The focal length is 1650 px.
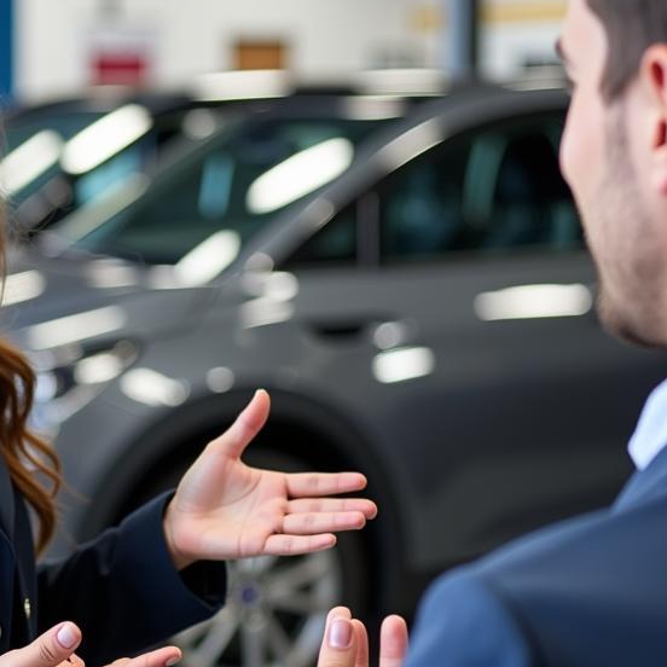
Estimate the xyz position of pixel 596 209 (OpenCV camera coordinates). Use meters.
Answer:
(0.16, -0.07, 1.00)

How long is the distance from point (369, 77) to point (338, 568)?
5.02 feet

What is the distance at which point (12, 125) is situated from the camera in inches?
223

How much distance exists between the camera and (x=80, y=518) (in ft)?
12.3

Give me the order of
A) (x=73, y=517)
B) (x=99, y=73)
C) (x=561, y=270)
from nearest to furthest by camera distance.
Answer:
(x=73, y=517)
(x=561, y=270)
(x=99, y=73)

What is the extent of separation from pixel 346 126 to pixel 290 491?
272 centimetres

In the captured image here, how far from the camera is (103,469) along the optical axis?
3.79 m

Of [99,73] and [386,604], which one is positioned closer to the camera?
[386,604]

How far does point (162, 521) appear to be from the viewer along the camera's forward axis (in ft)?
6.10

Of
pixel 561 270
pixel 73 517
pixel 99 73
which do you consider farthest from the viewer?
pixel 99 73

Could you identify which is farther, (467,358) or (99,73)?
(99,73)

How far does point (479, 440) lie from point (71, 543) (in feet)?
4.76

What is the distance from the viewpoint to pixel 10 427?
1.90 metres

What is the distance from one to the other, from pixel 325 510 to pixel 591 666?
3.19ft

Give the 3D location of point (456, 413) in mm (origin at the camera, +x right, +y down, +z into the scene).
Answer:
(310, 203, 4188)

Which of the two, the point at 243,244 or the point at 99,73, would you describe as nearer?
the point at 243,244

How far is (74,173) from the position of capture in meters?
5.30

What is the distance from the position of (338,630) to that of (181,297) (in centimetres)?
286

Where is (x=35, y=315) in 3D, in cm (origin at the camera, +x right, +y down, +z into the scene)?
(-73, -4, 402)

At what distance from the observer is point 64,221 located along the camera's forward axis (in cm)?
494

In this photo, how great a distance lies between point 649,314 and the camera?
0.98 m

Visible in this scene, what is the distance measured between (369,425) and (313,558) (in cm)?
36

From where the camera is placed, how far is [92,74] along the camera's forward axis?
63.1 ft
